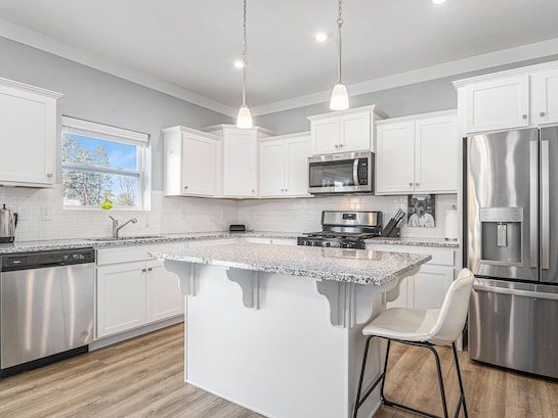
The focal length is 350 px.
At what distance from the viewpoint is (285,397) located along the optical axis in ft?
6.35

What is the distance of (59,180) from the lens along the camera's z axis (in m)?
3.43

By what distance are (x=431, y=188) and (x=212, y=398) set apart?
9.07ft

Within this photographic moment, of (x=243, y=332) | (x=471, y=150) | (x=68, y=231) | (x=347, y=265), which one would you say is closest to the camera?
(x=347, y=265)

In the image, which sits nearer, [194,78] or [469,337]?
[469,337]

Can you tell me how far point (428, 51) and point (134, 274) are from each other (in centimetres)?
358

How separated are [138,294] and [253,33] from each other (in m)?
2.65

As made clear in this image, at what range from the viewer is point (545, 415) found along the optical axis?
6.39ft

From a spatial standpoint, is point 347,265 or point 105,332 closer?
point 347,265

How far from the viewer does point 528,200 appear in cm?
246

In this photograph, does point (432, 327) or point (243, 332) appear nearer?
point (432, 327)

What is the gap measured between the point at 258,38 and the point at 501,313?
122 inches

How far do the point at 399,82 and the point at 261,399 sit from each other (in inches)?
140

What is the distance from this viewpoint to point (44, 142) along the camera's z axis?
9.83 ft

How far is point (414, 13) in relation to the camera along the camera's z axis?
273 cm

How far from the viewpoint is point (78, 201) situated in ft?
12.0

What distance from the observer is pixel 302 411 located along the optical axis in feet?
6.13

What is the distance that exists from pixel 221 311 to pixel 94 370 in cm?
126

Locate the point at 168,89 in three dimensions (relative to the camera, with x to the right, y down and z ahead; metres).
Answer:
(-1.35, -1.47, 4.37)

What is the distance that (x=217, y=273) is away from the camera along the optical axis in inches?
88.7

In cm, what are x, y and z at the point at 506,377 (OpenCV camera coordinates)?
(168, 125, 246)

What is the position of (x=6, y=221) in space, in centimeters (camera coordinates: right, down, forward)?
(-216, 10, 289)

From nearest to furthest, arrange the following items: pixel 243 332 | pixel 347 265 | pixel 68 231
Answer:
pixel 347 265 → pixel 243 332 → pixel 68 231
